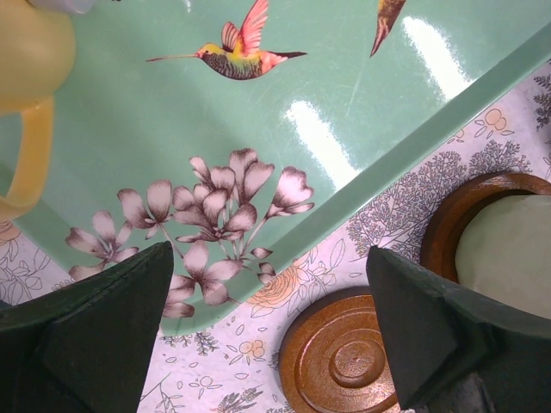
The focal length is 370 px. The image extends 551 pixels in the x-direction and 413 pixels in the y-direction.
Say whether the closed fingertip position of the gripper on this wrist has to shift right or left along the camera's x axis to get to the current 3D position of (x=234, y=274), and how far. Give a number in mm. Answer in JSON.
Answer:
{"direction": "left", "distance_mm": 24}

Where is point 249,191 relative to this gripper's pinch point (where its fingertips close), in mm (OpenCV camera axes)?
(-14, -29, 73)

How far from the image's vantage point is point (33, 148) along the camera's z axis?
0.158 metres

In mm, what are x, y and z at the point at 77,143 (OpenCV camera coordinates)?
(-108, -34, 201)

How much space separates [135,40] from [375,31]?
0.131m

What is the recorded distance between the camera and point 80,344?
0.261ft

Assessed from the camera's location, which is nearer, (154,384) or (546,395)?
(546,395)

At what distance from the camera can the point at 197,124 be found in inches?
8.17

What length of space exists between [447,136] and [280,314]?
0.506ft

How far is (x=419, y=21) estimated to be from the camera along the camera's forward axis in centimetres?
21.2

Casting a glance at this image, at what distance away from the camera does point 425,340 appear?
9.5 cm

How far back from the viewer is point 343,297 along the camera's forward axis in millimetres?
242

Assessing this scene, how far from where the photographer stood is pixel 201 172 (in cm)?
21.5

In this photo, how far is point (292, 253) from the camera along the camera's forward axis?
0.225 m

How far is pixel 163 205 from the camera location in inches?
8.50

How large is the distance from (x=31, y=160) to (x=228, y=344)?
0.163 m

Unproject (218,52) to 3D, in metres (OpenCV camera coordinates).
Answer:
(-0.031, -0.083, 0.200)

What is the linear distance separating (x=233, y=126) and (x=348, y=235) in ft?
0.331

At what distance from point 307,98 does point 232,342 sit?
16.4cm

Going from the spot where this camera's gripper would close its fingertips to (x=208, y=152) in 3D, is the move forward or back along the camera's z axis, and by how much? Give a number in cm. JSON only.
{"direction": "forward", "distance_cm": 6.3}

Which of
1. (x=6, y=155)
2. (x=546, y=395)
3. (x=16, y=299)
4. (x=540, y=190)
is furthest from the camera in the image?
(x=540, y=190)

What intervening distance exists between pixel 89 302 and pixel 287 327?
18.3cm

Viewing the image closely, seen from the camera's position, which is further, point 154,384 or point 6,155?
point 154,384

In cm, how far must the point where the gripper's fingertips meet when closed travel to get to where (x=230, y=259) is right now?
8.8

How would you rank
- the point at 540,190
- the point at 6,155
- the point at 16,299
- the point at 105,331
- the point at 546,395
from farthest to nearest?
the point at 540,190 → the point at 16,299 → the point at 6,155 → the point at 105,331 → the point at 546,395

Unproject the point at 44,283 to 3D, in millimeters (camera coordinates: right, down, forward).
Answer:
(-139, 46, 220)

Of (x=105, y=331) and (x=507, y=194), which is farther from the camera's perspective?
(x=507, y=194)
